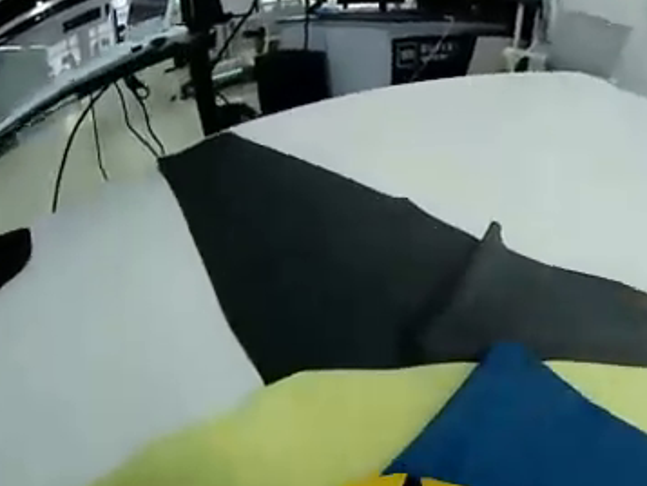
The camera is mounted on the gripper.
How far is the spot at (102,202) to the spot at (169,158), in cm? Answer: 8.6 cm.
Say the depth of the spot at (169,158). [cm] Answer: 38.1 cm.
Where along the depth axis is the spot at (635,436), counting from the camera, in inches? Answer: 3.9 in.
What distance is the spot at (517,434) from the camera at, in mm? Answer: 113 mm.
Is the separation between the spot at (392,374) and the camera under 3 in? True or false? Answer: False.
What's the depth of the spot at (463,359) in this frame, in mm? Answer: 146 mm.
